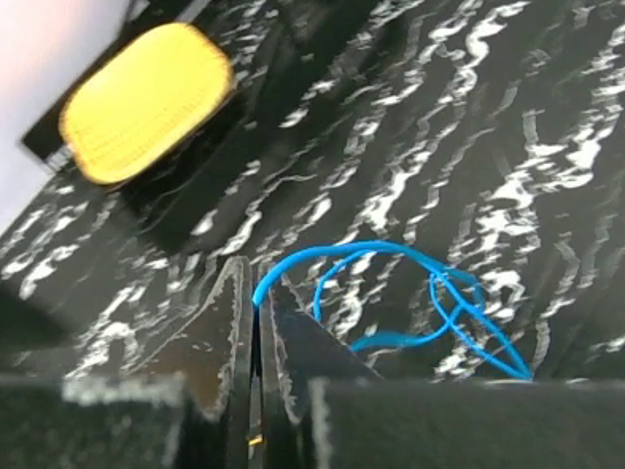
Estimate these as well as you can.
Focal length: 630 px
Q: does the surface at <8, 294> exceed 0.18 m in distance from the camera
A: yes
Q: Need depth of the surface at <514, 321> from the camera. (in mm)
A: Roughly 506 mm.
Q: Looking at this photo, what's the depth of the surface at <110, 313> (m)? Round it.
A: The camera is 0.63 m from the surface at <110, 313>.
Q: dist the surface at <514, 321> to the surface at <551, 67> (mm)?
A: Around 257 mm.
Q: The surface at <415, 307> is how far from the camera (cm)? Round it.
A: Around 54 cm.
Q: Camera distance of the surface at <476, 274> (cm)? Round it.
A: 53 cm from the camera.
